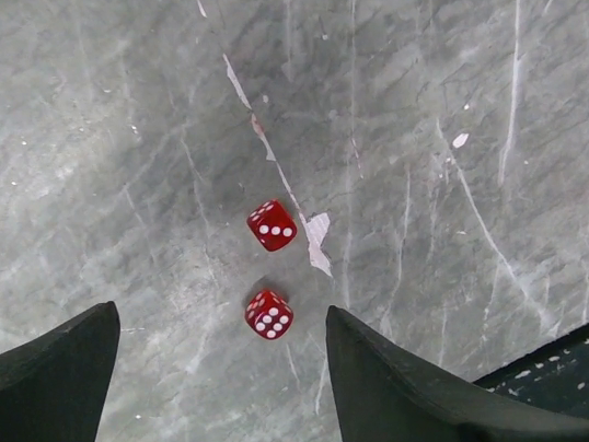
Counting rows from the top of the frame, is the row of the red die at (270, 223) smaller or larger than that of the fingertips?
smaller

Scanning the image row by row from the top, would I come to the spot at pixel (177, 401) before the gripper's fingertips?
no

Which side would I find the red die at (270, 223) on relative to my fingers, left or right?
right

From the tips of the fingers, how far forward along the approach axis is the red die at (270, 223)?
~6.4 centimetres

